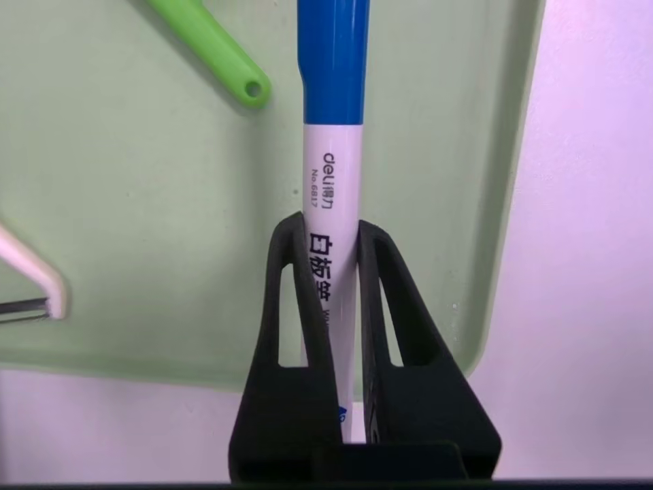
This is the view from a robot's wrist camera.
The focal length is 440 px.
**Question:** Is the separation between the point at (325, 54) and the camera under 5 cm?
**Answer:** Nope

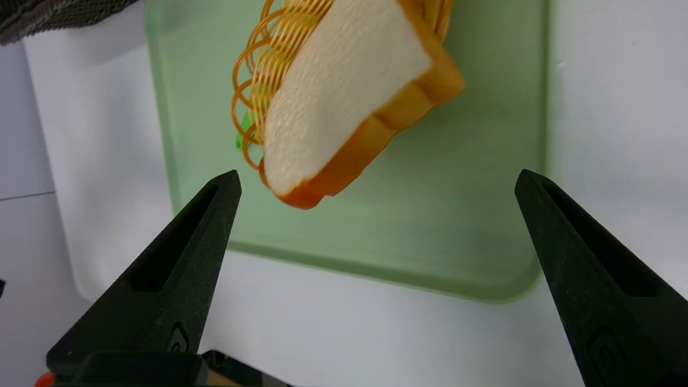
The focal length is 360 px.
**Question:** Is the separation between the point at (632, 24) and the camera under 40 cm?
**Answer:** Yep

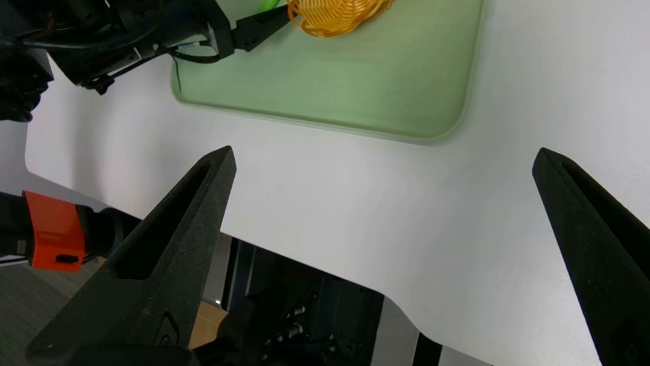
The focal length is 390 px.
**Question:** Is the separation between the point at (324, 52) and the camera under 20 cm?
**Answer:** Nope

